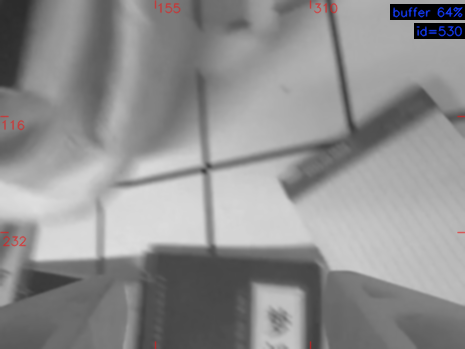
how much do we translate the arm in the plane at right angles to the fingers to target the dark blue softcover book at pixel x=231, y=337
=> 7 millimetres to the right / 140 millimetres down
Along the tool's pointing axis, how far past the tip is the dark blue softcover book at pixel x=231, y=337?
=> around 100 millimetres
